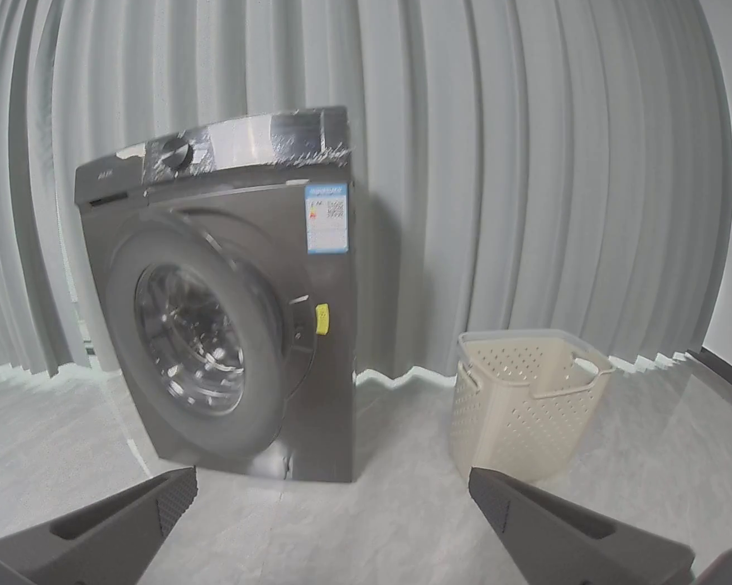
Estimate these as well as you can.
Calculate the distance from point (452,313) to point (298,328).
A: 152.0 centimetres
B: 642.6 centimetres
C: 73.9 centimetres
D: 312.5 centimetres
C: 73.9 centimetres
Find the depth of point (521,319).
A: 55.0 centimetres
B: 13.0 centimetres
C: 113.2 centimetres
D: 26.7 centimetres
C: 113.2 centimetres
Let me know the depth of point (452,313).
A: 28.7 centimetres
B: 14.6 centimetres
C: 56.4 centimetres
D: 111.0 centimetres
D: 111.0 centimetres
